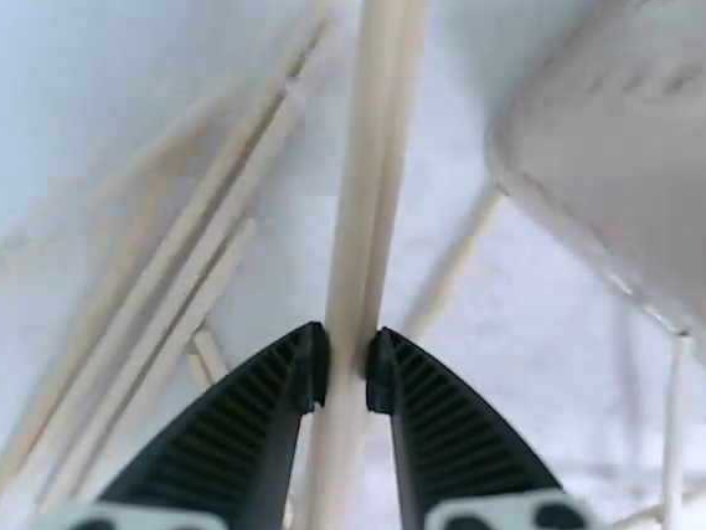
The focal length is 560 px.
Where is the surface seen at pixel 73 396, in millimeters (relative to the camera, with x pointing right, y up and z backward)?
(-94, -44, -192)

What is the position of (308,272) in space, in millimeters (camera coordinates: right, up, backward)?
(-14, -2, -174)

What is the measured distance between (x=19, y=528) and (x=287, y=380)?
0.537 ft

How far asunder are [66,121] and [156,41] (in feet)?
0.118

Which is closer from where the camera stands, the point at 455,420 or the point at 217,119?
the point at 455,420

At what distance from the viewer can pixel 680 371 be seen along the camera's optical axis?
0.173m

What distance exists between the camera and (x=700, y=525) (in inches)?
7.47

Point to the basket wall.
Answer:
[661, 165]

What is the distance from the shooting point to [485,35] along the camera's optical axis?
0.150 m

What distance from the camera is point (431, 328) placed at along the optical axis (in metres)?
0.176

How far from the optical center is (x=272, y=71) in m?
0.157

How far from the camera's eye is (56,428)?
0.644 ft

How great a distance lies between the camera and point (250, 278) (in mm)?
176

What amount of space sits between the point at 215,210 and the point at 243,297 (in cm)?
2.8

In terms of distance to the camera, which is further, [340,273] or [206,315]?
[206,315]

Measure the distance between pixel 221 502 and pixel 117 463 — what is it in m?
0.135

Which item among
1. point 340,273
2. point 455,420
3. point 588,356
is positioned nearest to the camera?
point 455,420

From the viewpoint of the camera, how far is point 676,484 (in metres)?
0.185
